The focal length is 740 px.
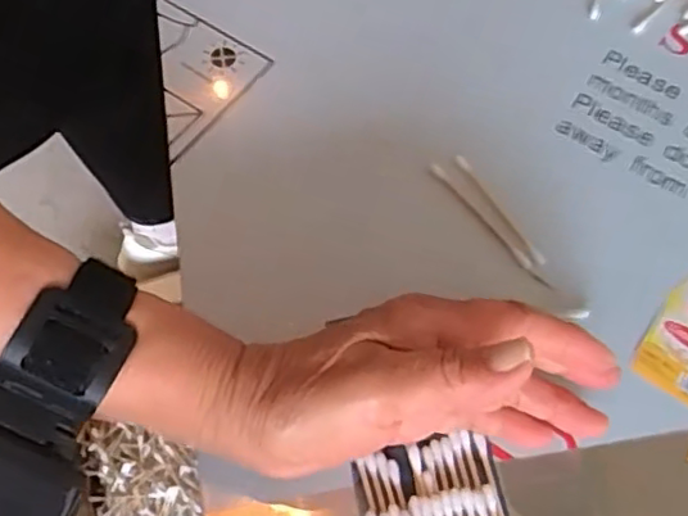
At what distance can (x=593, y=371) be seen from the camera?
0.30 m

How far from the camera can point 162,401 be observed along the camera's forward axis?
25.6cm

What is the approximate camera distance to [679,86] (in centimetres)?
40.1

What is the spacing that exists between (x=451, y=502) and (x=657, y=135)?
22.2cm

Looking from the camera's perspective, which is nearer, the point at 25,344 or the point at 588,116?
the point at 25,344

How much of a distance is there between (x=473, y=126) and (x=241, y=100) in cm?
12.3

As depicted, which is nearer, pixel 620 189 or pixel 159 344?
pixel 159 344

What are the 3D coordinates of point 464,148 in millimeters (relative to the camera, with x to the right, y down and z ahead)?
(62, -57, 385)

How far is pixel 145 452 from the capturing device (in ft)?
2.31

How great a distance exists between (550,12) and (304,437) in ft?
0.99

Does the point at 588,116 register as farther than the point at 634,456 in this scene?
Yes

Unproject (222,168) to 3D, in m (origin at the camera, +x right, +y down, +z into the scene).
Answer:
(-0.062, -0.046, 0.381)

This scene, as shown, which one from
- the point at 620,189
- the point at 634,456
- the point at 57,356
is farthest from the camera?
the point at 620,189

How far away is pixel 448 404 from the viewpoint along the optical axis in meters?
0.25

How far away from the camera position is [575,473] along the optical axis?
31.5cm

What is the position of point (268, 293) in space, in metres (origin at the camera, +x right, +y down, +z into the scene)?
(-0.038, 0.018, 0.378)

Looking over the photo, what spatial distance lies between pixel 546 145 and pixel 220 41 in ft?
0.61

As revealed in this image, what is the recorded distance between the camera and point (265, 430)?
0.25 m

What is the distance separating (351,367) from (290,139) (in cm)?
18.0

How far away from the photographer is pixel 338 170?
38.6cm

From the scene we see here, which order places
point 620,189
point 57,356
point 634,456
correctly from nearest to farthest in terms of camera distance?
point 57,356 → point 634,456 → point 620,189

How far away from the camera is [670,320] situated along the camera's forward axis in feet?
1.12

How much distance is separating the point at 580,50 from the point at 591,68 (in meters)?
0.01
